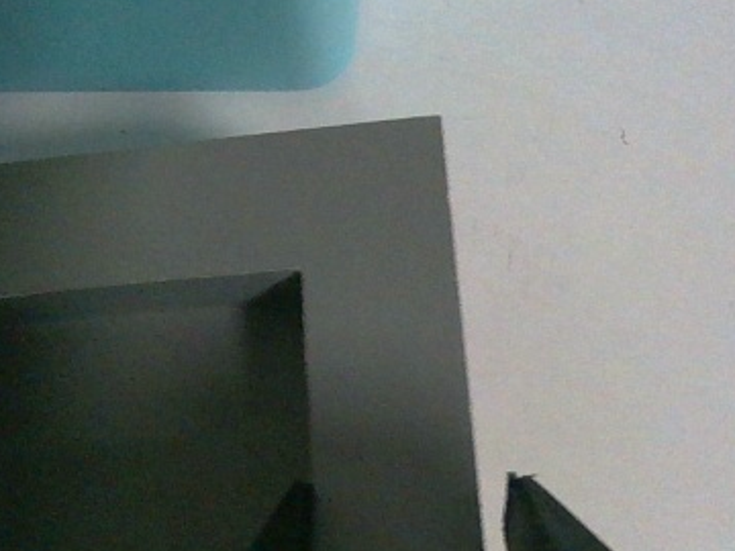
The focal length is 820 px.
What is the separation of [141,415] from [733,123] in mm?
158

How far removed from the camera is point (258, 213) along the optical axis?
10.7 cm

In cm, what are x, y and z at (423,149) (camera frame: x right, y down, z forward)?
(0.7, -1.6, 10.9)

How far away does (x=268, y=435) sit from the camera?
0.110 m

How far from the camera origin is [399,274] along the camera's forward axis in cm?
10.3

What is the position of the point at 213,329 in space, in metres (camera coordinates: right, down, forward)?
(-0.022, 0.008, 0.115)

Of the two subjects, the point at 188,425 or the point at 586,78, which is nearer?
the point at 188,425

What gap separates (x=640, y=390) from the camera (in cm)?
18.4

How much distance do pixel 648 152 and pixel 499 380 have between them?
66mm

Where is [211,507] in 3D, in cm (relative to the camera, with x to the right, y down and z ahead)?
(-2.1, 3.1, 10.8)

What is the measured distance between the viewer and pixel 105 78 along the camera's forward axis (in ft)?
0.666

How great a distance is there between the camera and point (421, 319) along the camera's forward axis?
10.2cm

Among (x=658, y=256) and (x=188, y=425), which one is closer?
(x=188, y=425)

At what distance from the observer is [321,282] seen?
0.104 metres

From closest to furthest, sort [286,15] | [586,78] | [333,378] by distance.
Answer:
[333,378], [286,15], [586,78]

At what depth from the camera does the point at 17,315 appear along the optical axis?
0.112m

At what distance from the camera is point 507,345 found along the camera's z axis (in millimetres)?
188

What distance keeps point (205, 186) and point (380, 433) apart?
0.133 feet

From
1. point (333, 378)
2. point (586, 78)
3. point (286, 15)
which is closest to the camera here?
point (333, 378)

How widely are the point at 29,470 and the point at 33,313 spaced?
0.073 ft

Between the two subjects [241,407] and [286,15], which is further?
[286,15]

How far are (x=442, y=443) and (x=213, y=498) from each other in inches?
1.31
